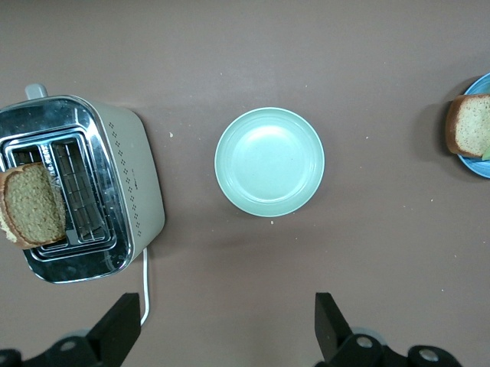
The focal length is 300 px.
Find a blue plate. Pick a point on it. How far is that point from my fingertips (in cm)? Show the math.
Where the fingertips would meet: pixel (228, 298), depth: about 16.4 cm
Blue plate: pixel (269, 158), depth: about 55.1 cm
Ahead = object depth - fingertip depth = 55.1 - 16.4 = 38.7 cm
Right of the fingertips: about 5.2 cm
Down from the fingertips: about -11.4 cm
Straight-line distance = sqrt(ahead^2 + right^2 + down^2) = sqrt(38.7^2 + 5.2^2 + (-11.4)^2) = 40.7 cm
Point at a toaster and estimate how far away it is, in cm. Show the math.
Position in the image: (90, 144)
Edge pixels: (57, 95), (107, 275)
Apparent size = sqrt((107 - 57)^2 + (275 - 95)^2) = 187 px
Real size: about 24.2 cm
Depth = focal length * real size / apparent size = 300 * 24.2 / 187 = 38.8 cm
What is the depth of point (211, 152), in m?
0.56
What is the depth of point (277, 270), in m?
0.59
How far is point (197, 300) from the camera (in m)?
0.60
